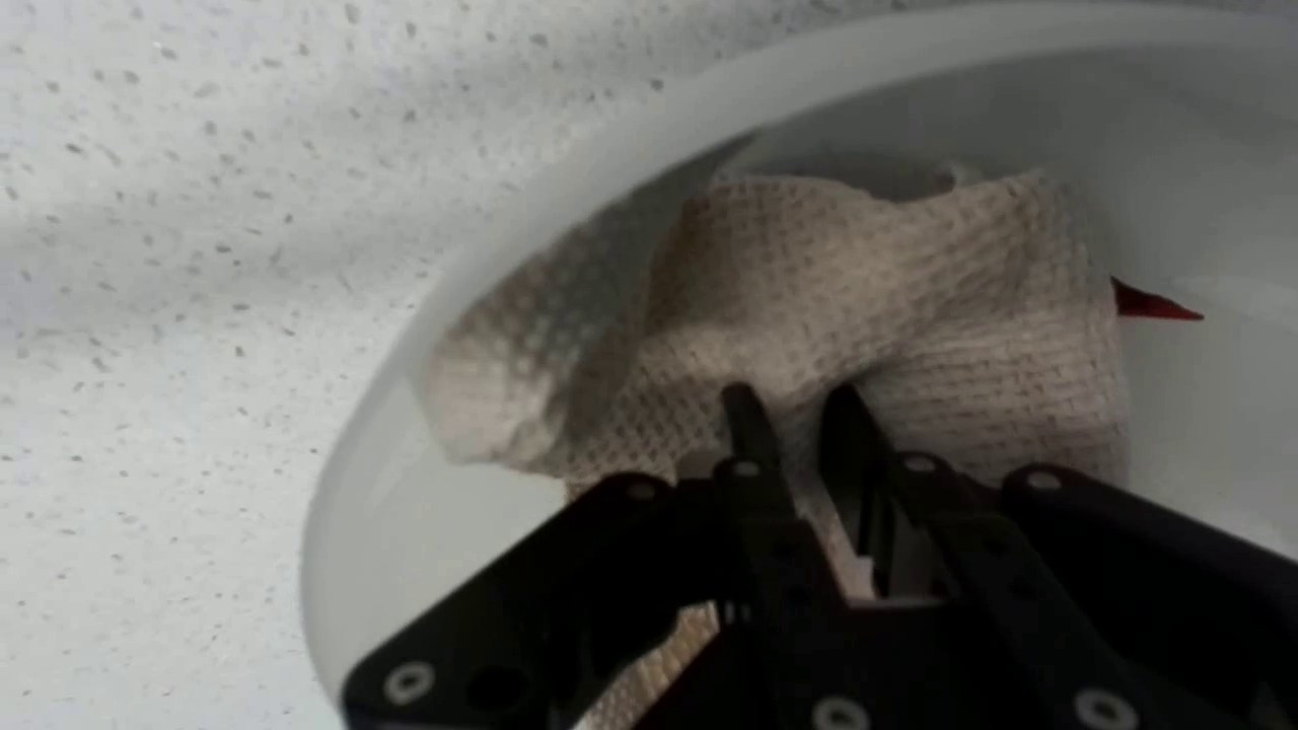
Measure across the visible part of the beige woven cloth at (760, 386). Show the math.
Actual size ~ 13.8 cm
Endpoints: (428, 392), (1123, 381)
Apparent size = sqrt((1123 - 428)**2 + (392 - 381)**2) = 695 px
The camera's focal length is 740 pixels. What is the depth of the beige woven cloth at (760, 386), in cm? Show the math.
Depth = focal length * actual size / apparent size = 740 * 13.8 / 695 = 14.7 cm
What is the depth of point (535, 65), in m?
0.14
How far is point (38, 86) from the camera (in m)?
0.14
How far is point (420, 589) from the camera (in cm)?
22.5
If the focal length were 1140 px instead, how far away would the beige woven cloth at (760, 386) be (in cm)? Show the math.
Depth = focal length * actual size / apparent size = 1140 * 13.8 / 695 = 22.6 cm
